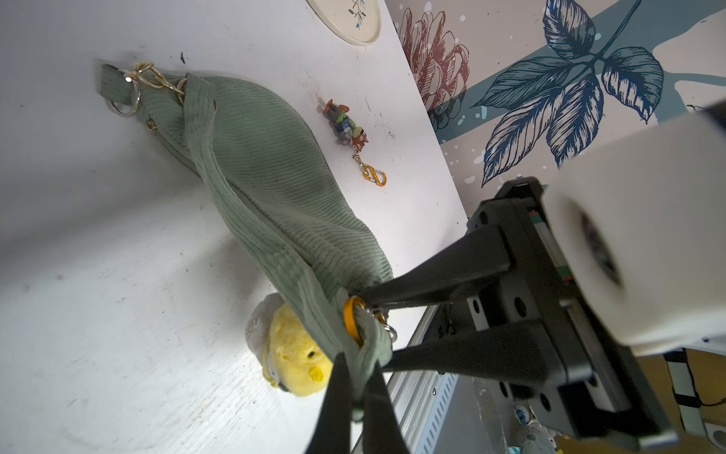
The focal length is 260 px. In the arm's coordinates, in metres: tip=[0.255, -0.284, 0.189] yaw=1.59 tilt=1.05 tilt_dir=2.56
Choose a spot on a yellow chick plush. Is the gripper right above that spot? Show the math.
Yellow chick plush: at (299, 362)
Going straight down, the gripper lands at: (210, 337)
Gap right in the image ≈ 0.011 m
Gap up in the image ≈ -0.005 m
Image right, in the arm's axes = (cos(yaw), sin(yaw)) = (cos(1.59), sin(1.59)) = (-0.019, 1.000)
Image up, in the arm's axes = (-sin(yaw), cos(yaw)) = (-1.000, -0.019)
Move = gap right × image right + gap up × image up = 0.011 × (-0.019, 1.000) + (-0.005) × (-1.000, -0.019) = (0.005, 0.011) m
New position = tip + move = (0.255, -0.284) + (0.005, 0.011) = (0.260, -0.273) m
Distance to move = √(0.005² + 0.011²) = 0.012 m
Lined up (within 0.02 m)? 0.012 < 0.02, so yes
